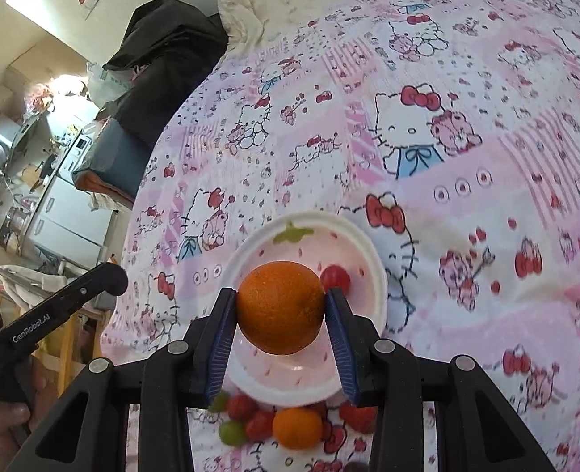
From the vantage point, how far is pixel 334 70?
1.269 ft

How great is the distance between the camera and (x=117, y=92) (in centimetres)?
86.4

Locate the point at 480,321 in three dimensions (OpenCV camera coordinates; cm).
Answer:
(14.7, 6.7, 16.9)

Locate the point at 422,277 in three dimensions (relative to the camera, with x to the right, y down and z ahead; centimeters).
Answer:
(11.3, 3.6, 21.4)

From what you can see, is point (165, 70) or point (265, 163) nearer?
point (265, 163)

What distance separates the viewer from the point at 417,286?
0.705ft

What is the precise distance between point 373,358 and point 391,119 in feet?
0.936

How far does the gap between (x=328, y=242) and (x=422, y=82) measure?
0.754 feet

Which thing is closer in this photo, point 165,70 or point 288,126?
point 288,126

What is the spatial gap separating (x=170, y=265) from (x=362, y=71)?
412 mm

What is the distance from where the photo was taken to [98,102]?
891 mm

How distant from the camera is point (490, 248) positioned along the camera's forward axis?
17.7 centimetres

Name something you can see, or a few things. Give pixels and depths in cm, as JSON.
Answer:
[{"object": "large orange", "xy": [281, 308], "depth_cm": 10.7}]

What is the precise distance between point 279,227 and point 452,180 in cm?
19.1

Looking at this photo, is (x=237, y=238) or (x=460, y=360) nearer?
(x=460, y=360)

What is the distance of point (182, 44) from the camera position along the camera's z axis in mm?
840

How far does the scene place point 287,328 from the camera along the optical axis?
0.352 feet

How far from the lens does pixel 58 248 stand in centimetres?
179.3
